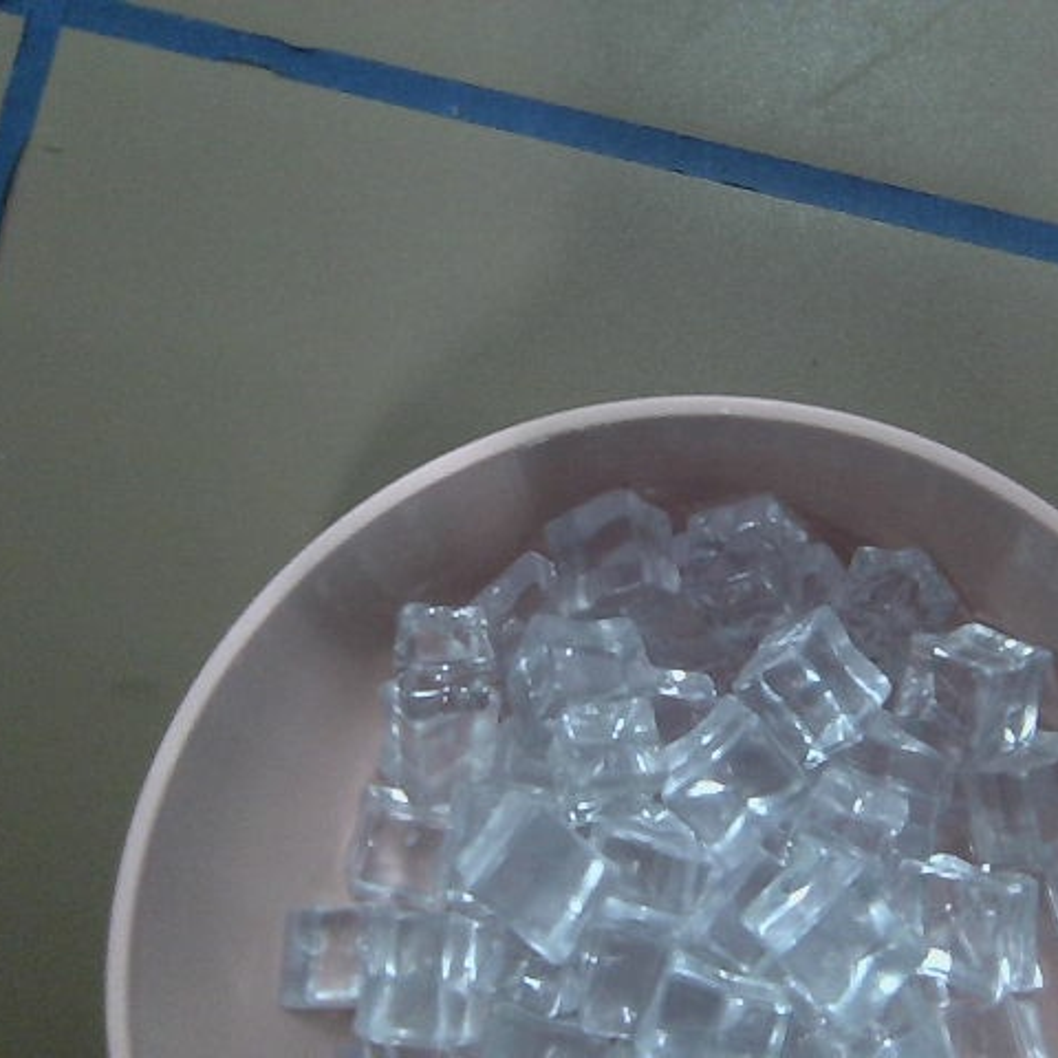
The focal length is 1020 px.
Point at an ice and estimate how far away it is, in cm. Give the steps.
Position in the image: (810, 682)
Opposite edges: (770, 637), (858, 732)
Apparent size = √((858 - 770)² + (732 - 637)²) = 129 px
True size ≈ 2.7 cm
Depth = focal length × true size / apparent size = 1020 × 2.7 / 129 = 21.3 cm
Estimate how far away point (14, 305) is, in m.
0.271
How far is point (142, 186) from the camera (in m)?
0.271
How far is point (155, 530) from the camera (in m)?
0.270
